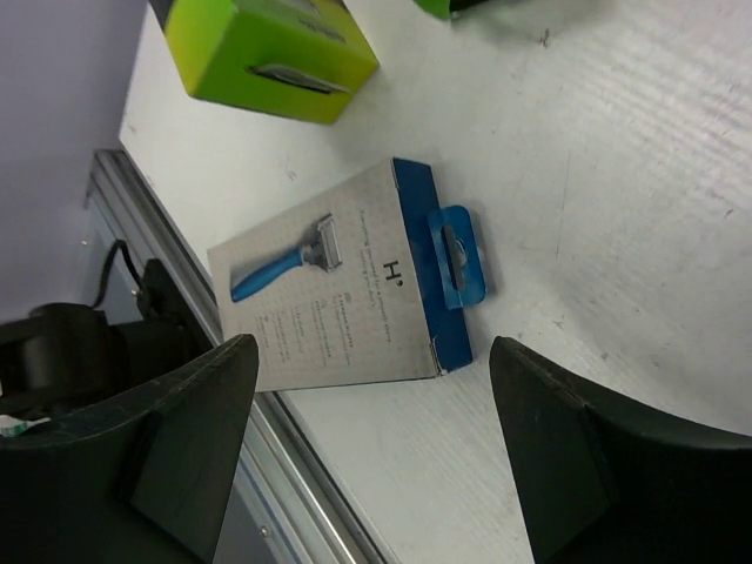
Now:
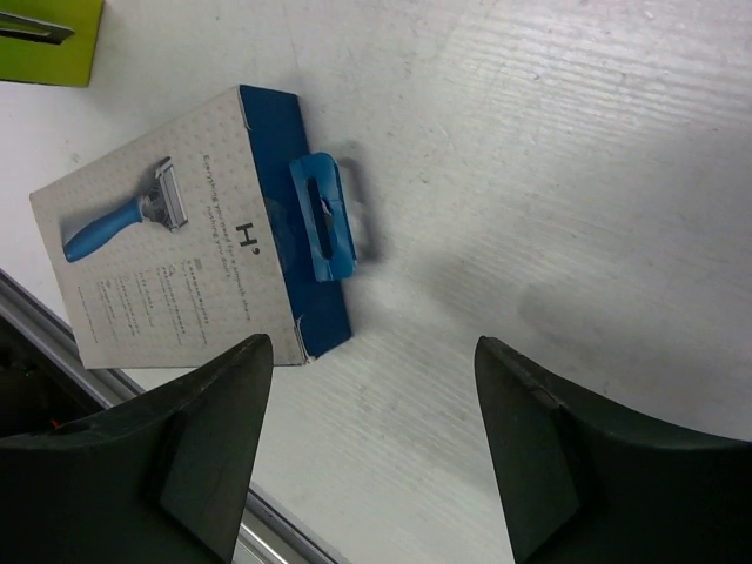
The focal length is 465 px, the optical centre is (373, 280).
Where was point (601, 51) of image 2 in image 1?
out of view
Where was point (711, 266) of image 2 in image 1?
out of view
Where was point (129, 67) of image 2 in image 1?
[381, 129]
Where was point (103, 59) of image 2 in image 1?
[356, 110]
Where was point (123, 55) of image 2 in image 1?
[379, 117]
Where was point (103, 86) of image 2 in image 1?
[347, 132]
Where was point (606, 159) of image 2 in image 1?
out of view
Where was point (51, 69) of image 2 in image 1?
[312, 111]
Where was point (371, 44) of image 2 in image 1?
[652, 227]
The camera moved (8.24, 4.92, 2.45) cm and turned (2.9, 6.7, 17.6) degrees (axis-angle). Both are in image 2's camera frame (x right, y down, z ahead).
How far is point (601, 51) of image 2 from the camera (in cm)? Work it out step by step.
Match in image 1: out of view, so can't triangulate
Depth ≈ 14.0 cm
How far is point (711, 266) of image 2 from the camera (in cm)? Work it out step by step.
Match in image 1: out of view, so can't triangulate
Depth ≈ 13.7 cm
